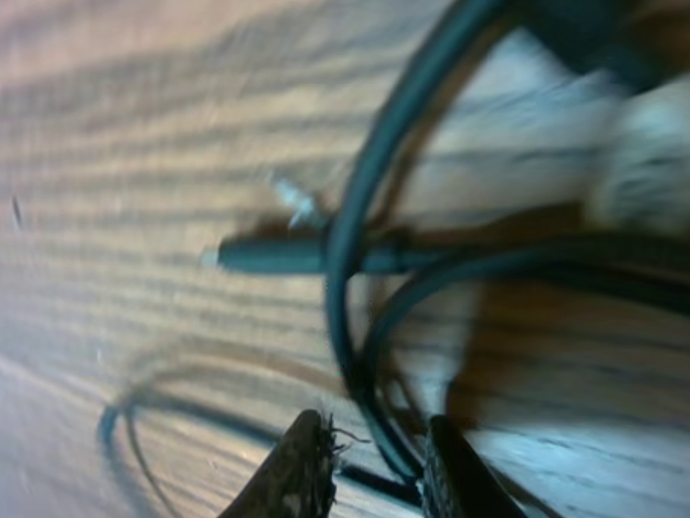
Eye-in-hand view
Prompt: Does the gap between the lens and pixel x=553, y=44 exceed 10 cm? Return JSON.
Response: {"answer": false}

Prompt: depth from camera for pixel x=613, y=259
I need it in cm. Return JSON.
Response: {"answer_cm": 6.8}

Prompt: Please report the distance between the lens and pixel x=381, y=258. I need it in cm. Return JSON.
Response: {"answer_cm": 8.7}

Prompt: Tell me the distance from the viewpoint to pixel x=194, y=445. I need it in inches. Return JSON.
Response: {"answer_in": 6.0}

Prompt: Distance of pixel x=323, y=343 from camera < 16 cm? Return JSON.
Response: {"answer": true}

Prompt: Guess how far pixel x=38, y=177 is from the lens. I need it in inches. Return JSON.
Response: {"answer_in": 5.0}

